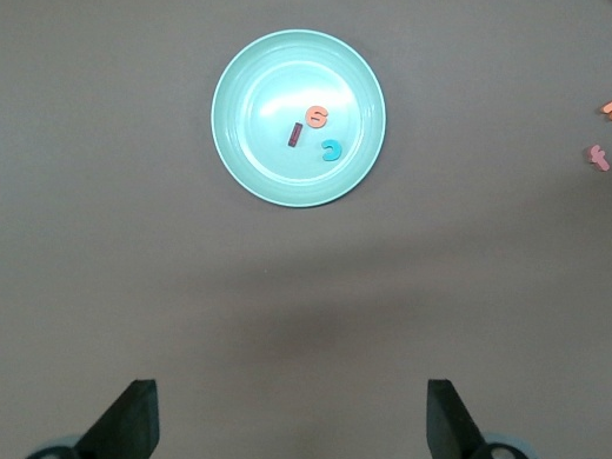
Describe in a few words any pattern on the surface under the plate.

Plain, with soft shadows

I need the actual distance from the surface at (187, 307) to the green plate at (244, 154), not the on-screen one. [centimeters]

Just about 20.6 cm.

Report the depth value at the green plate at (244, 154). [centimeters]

53.4 cm from the camera.

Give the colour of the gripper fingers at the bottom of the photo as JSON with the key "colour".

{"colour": "black"}

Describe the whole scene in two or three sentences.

A round turquoise plate holding three small letter- or number-shaped pieces sits on a plain grey surface. Two more small pieces lie at the right edge, one of them cut off by the frame. The dark fingers of a gripper show in the bottom corners.

